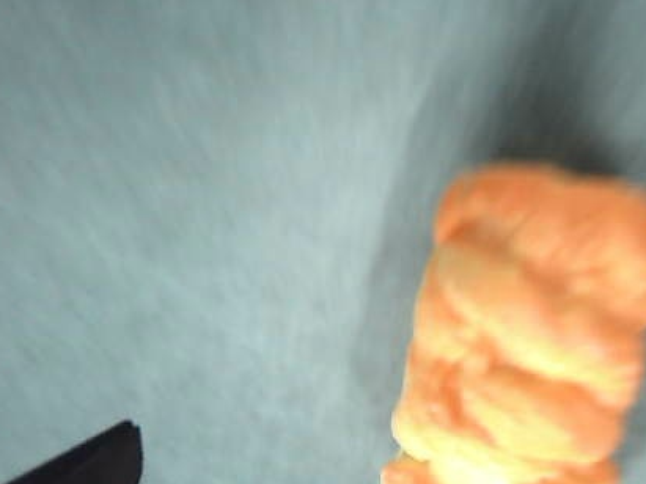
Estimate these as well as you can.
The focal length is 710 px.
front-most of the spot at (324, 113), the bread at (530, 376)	bread at (530, 376)
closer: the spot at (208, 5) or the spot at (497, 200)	spot at (497, 200)
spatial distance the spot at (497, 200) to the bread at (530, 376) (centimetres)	4.0
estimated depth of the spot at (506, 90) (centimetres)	18.4
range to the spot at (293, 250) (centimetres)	20.9
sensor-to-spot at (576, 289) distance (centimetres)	14.7
